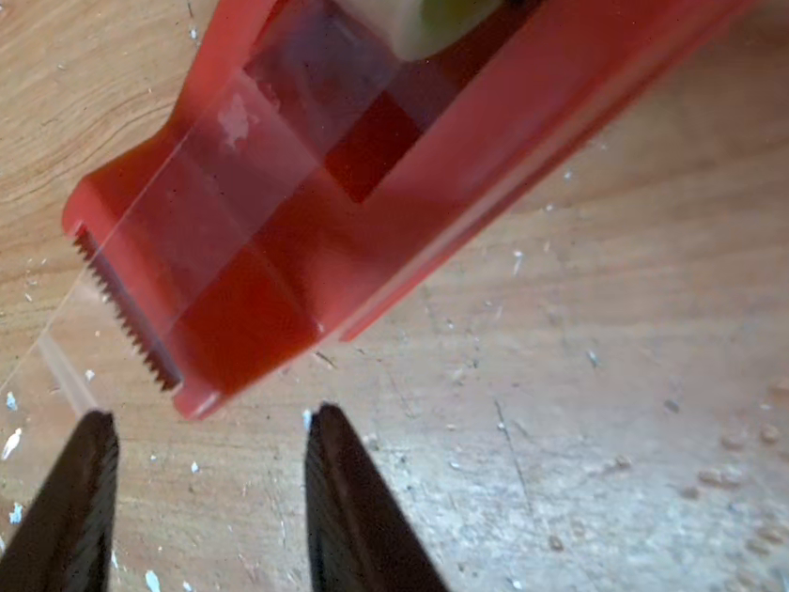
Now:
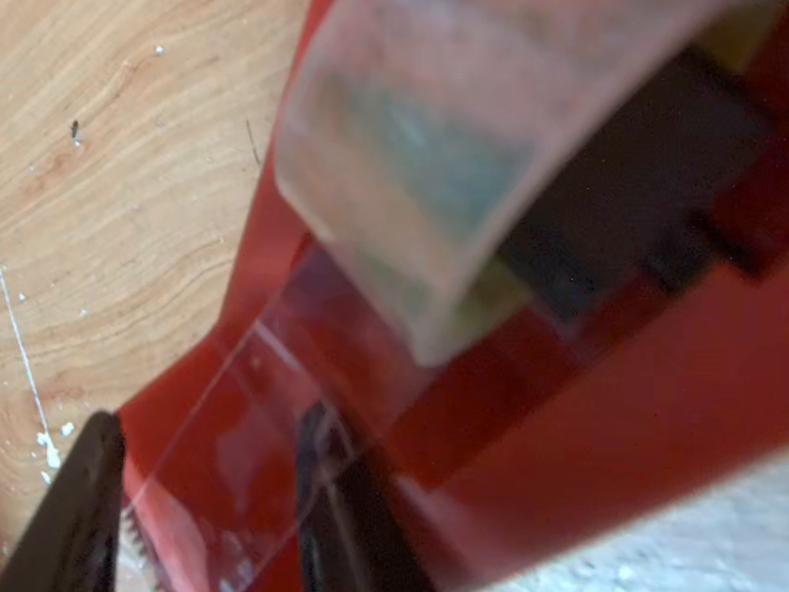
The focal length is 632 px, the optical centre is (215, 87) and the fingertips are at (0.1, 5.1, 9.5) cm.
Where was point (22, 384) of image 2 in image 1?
out of view
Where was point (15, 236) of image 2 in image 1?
out of view
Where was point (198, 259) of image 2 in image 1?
[125, 111]
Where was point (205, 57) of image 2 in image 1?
out of view
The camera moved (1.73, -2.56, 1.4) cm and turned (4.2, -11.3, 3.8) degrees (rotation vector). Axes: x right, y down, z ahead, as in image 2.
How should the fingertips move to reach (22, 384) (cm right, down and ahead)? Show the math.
Same point in image 1: out of view, so can't triangulate
Depth by eye ≈ 28.2 cm
Right of the camera ≈ -8.6 cm
Down from the camera ≈ 12.4 cm
From the fingertips = (right, down, depth) - fingertips = (-8.6, 12.4, 28.2) - (0.1, 5.1, 9.5) = (-8.7, 7.3, 18.7) cm
Is that point where the fingertips would close? no
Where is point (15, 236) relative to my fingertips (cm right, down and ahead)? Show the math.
Same point in image 1: out of view, so can't triangulate
Depth by eye ≈ 27.6 cm
Right of the camera ≈ -8.7 cm
Down from the camera ≈ 6.1 cm
From the fingertips = (right, down, depth) - fingertips = (-8.7, 6.1, 27.6) - (0.1, 5.1, 9.5) = (-8.8, 1.0, 18.1) cm
Is that point where the fingertips would close? no
